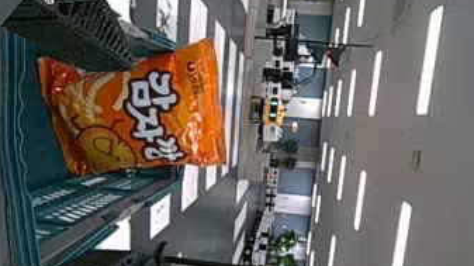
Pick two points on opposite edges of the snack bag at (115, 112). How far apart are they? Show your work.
Actual size: about 21.6 cm
Edges: (53, 120), (218, 101)
Size in pixels = sqrt((218 - 53)^2 + (120 - 101)^2) = 166 px
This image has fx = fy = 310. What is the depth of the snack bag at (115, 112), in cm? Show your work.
Distance = focal length * actual size / size in pixels = 310 * 21.6 / 166 = 40.3 cm
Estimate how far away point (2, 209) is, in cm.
18.2
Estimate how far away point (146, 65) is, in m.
0.374
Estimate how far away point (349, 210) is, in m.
7.202
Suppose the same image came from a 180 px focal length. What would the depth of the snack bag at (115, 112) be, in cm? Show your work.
Distance = focal length * actual size / size in pixels = 180 * 21.6 / 166 = 23.4 cm
